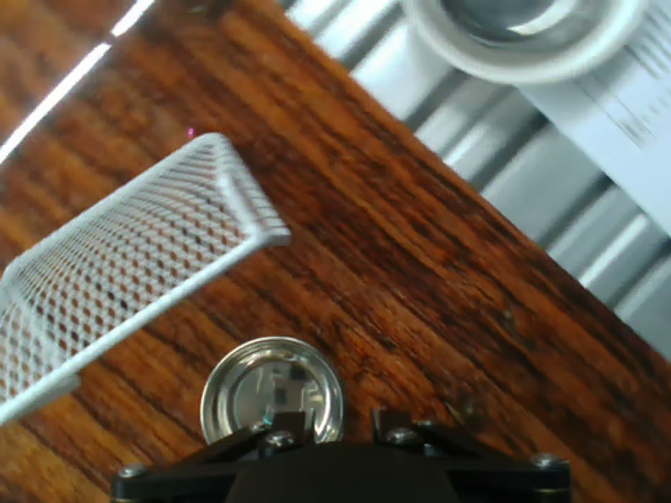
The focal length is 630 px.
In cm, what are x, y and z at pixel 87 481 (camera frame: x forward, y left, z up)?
(29.4, 11.3, -10.5)

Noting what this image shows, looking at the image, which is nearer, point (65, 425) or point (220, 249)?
point (220, 249)

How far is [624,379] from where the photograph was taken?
0.921ft

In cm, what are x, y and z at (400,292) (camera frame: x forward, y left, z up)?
(28.7, -3.0, -1.9)

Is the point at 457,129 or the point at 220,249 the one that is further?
the point at 457,129

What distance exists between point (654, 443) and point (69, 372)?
0.805 ft

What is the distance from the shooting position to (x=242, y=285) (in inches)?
11.47

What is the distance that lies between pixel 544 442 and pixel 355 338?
96mm

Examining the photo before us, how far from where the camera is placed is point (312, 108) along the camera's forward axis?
0.951 feet

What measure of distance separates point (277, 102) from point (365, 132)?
4.3 centimetres

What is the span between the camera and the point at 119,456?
0.964ft

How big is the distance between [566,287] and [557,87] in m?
0.091

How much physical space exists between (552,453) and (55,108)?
0.905ft

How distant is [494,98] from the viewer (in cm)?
28.7

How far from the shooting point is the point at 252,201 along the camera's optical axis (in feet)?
0.795

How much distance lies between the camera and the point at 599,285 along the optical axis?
283 millimetres

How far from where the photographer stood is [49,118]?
0.296 metres

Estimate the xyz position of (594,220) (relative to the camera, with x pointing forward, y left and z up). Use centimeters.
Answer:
(28.4, -11.8, 1.4)

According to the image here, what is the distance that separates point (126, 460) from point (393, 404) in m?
0.125

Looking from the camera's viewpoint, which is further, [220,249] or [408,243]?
[408,243]

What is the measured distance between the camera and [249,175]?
0.279 meters
